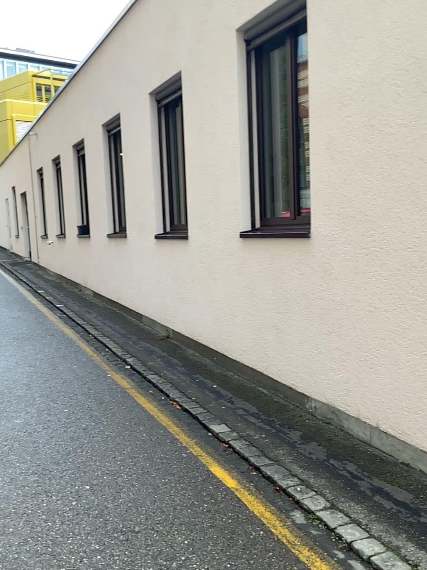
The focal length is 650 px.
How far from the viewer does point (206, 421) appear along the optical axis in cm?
490

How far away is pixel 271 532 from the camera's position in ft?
10.6

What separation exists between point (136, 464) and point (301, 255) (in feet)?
6.37

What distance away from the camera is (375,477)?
12.2ft

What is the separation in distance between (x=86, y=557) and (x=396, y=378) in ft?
6.77

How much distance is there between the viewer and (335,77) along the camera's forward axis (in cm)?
428

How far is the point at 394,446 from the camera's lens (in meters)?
4.01

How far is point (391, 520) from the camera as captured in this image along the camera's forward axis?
3.27 metres

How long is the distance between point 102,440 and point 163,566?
169 centimetres

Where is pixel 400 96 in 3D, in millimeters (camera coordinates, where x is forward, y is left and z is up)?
(3679, -1040, 1051)

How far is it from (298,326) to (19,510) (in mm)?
2454

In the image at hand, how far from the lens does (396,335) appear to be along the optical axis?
389 centimetres

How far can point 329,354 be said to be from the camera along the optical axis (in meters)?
4.60

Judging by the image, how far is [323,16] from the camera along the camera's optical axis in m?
4.40

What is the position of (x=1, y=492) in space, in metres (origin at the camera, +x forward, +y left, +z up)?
(3.58, 1.18, -1.15)

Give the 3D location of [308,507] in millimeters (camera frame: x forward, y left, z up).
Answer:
(3466, -503, -1186)
